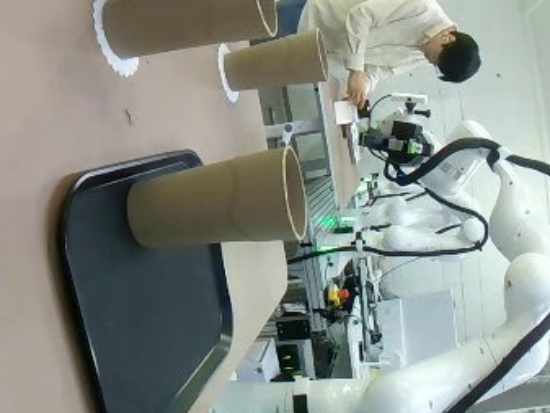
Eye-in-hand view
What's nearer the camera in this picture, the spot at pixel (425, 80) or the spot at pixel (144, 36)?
The spot at pixel (144, 36), I think.
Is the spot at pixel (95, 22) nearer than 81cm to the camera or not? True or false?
True.
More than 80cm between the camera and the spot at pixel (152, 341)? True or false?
False.
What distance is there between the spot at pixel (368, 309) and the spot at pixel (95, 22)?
Approximately 256.2cm.
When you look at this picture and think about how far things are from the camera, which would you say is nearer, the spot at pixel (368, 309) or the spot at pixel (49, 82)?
It's the spot at pixel (49, 82).
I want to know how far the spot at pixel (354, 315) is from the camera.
Close to 286.6cm.
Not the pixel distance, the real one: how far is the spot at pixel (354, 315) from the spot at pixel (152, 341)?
Somewhere around 240.1cm.
